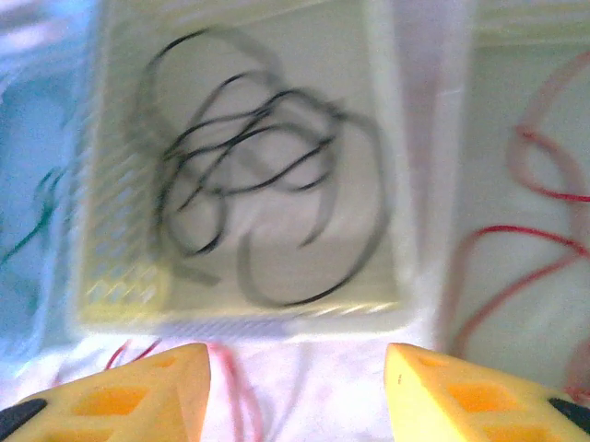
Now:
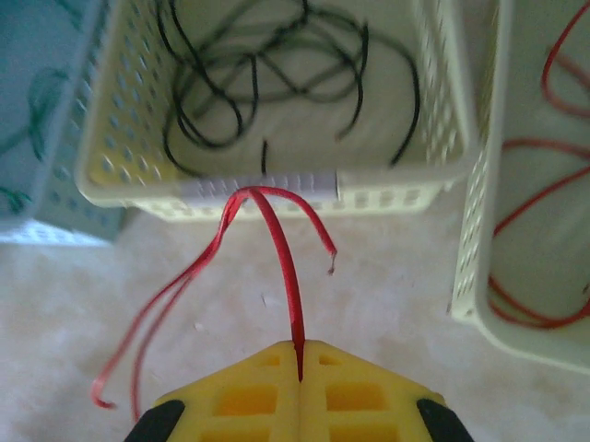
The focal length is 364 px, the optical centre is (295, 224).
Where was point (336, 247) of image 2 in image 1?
hidden
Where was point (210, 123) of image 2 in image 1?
[196, 218]
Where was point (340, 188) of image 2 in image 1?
[288, 336]
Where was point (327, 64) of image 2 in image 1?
[299, 152]
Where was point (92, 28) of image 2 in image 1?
[74, 161]
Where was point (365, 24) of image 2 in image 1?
[334, 105]
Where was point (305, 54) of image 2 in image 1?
[279, 140]
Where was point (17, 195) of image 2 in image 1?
[37, 289]
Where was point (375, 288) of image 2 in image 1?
[353, 382]
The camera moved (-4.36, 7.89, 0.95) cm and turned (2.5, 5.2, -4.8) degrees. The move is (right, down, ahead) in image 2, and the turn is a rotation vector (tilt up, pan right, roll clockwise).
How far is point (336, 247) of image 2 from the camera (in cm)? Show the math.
Match in image 1: hidden, so can't triangulate
Depth ≈ 24.6 cm
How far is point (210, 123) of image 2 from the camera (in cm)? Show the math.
Match in image 1: (196, 218)
Lens distortion: small
Without the rotation = (196, 218) rotated by (-2.5, -5.2, 4.8) degrees = (160, 224)
Shift in y = 224 - 123 = 101 px
Pixels from centre = 224 - 224 = 0 px
Depth = (focal length * move down - pixels from centre * move ahead) / shift = (364 * 7.89 - 0 * 0.95) / 101 = (2871.96 - 0) / 101 = 2871.96 / 101 = 28.4 cm
